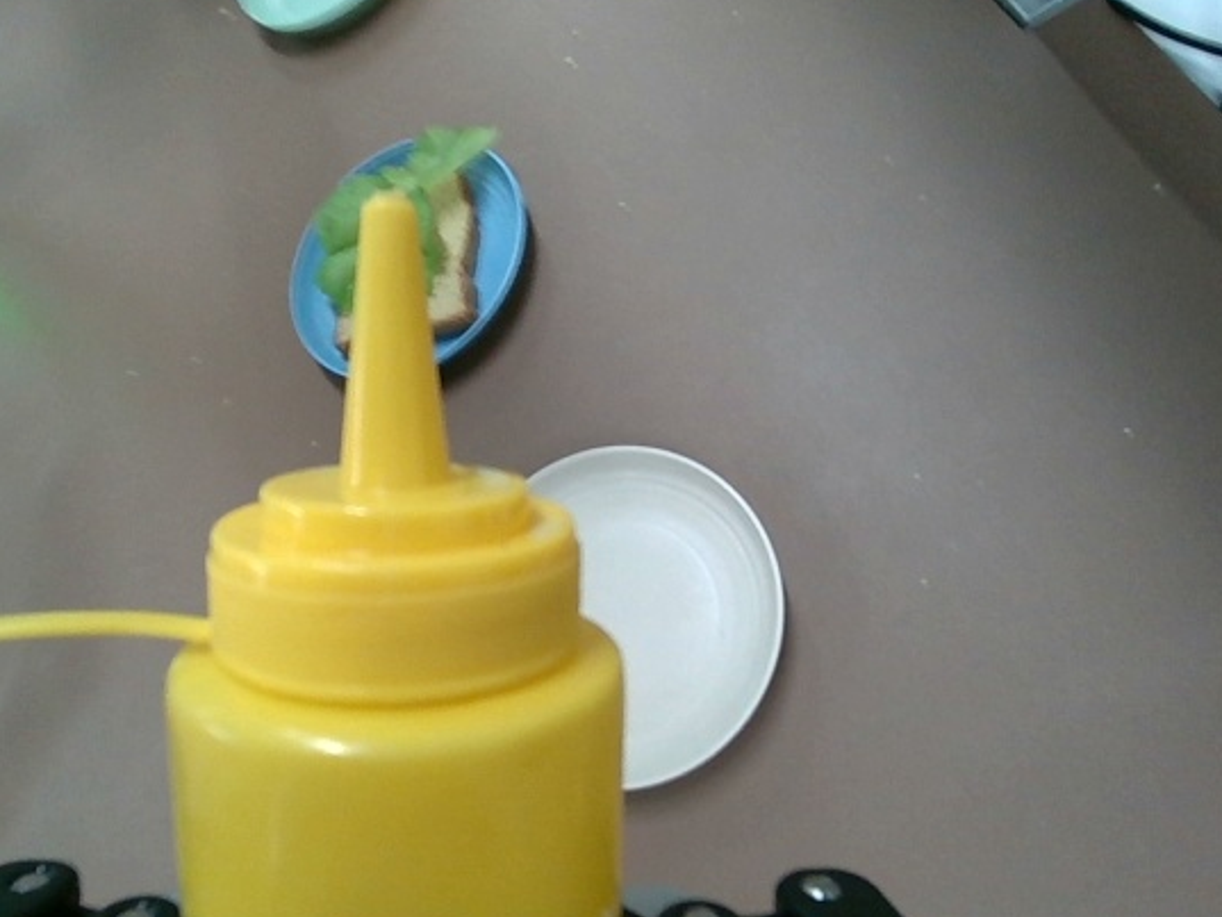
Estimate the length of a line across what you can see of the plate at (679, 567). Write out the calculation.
Real span ≈ 17.8 cm
Opposite edges: (630, 446), (722, 744)
Span in pixels = √((722 − 630)² + (744 − 446)²) = 312 px
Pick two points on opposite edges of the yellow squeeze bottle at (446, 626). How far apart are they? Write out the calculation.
Real span ≈ 3.9 cm
Opposite edges: (212, 626), (595, 626)
Span in pixels = 595 − 212 = 383 px
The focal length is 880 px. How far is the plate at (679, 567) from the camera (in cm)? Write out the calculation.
Distance from the camera = focal length × real span ÷ span in pixels = 880 × 17.8 ÷ 312 = 50.2 cm
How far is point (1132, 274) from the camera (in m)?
0.458
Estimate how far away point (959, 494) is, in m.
0.469
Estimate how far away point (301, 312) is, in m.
0.662
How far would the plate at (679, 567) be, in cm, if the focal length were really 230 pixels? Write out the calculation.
Distance from the camera = focal length × real span ÷ span in pixels = 230 × 17.8 ÷ 312 = 13.1 cm
